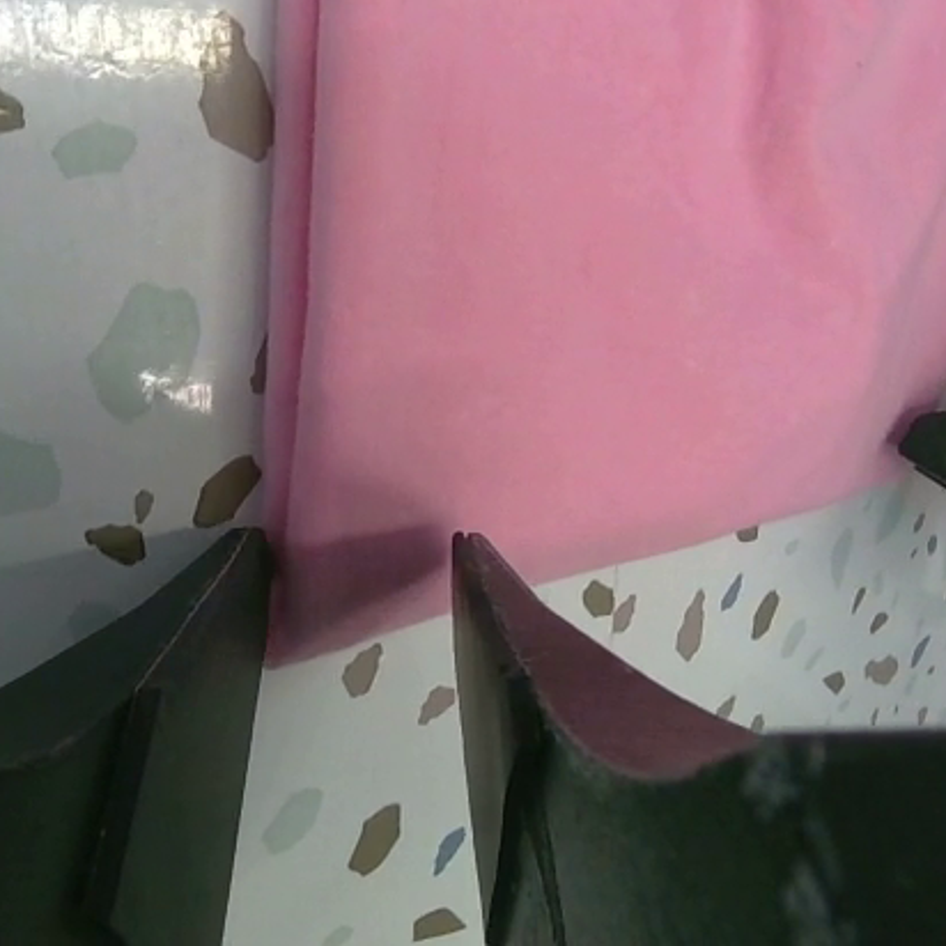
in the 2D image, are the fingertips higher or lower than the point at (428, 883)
In the 2D image, the fingertips appear higher than the point at (428, 883).
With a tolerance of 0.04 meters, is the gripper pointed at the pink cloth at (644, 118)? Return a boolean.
false
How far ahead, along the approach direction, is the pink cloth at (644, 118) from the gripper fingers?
Still 0.075 meters.
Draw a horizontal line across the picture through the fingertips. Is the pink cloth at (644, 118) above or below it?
In the picture, the pink cloth at (644, 118) is above the fingertips.
